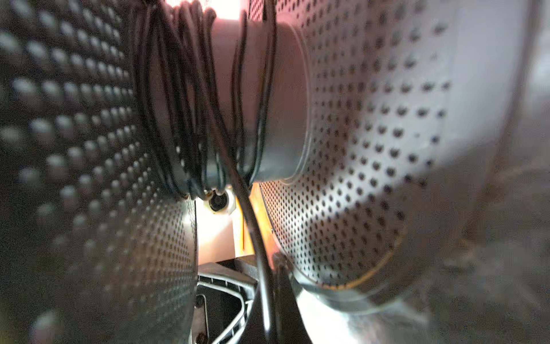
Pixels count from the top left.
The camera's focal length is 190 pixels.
The image puts the point at <265, 280> at a depth of 3 in.
The image puts the point at <286, 275> at a depth of 3 in.
The image puts the point at <245, 291> at a depth of 5 in.
The real-world distance between the point at <245, 291> and the point at <304, 328> is approximately 3 in.
